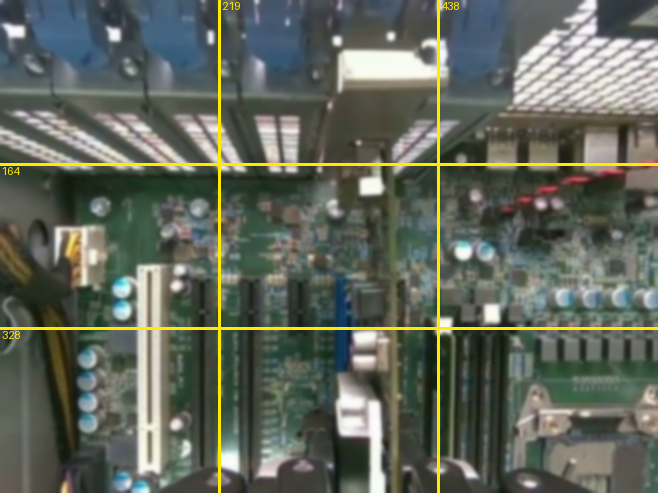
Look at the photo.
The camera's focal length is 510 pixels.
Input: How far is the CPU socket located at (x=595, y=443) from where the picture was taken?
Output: approximately 22.6 centimeters
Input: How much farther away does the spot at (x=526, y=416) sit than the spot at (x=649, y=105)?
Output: approximately 4.0 centimeters
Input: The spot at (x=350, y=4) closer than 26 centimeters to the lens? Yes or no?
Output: yes
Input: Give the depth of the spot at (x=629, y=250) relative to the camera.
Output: approximately 23.2 centimeters
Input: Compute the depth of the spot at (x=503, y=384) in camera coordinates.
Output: approximately 22.3 centimeters
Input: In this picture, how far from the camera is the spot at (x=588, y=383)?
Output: approximately 22.8 centimeters
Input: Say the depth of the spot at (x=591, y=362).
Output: approximately 22.8 centimeters
